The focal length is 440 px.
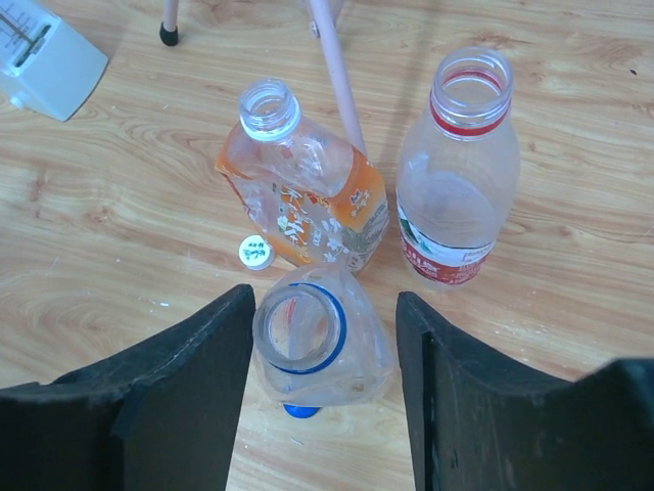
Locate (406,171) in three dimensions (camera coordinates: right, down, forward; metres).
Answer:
(0.040, -0.037, 0.219)

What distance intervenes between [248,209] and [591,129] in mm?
310

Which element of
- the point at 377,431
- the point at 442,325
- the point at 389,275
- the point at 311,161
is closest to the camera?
the point at 442,325

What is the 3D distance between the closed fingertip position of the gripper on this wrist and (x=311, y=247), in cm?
18.7

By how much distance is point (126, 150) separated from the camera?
18.40 inches

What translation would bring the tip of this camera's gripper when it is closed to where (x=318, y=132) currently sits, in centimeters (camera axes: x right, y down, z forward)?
(-0.3, -7.9, 9.1)

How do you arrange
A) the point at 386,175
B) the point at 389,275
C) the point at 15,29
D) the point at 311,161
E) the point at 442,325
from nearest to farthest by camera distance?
the point at 442,325 → the point at 311,161 → the point at 389,275 → the point at 386,175 → the point at 15,29

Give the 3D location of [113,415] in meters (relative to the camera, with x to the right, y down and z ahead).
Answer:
(-0.029, 0.023, 0.061)

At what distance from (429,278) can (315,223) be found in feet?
0.300

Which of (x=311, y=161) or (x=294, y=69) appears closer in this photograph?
(x=311, y=161)

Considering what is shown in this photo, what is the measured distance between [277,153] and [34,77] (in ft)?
1.207

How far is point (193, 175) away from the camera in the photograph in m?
0.442

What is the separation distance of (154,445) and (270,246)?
0.304 meters

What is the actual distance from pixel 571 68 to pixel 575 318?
0.240 meters

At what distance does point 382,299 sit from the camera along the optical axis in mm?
367

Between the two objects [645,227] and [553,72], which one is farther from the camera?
[553,72]

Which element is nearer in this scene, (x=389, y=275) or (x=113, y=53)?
(x=389, y=275)

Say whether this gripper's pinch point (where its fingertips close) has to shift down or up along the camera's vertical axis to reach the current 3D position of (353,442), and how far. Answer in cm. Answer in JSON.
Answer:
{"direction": "down", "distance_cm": 13.4}

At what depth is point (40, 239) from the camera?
1.476 feet

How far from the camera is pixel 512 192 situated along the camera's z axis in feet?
0.706

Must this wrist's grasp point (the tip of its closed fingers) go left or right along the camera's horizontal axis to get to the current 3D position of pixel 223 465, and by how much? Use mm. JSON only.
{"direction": "left", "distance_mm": 25}

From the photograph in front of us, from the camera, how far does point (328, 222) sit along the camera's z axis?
0.286m

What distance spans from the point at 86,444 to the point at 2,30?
0.520m

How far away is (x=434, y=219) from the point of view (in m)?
0.222

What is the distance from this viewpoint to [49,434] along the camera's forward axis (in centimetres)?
5.1

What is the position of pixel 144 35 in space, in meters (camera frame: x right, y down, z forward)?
(-0.215, -0.248, 0.520)

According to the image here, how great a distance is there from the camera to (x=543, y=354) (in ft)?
1.083
